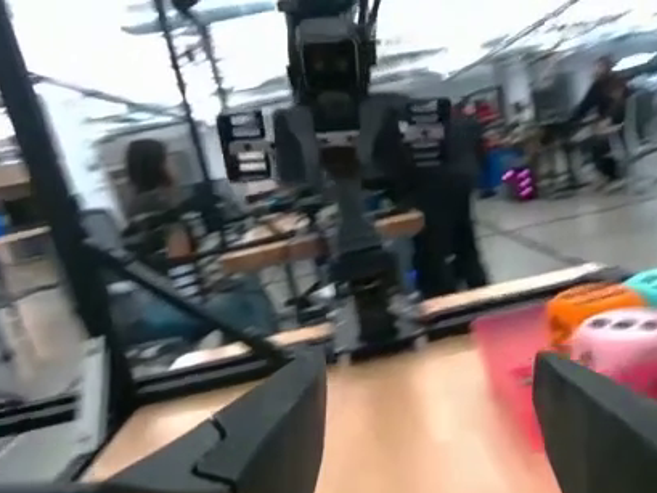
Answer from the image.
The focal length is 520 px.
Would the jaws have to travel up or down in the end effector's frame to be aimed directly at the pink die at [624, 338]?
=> Down.
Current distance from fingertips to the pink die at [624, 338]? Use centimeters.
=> 37.5 cm.
